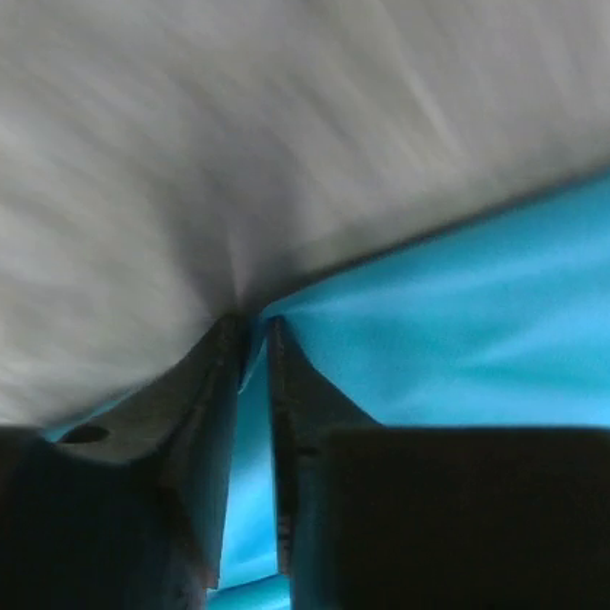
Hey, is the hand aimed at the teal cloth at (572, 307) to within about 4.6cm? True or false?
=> false
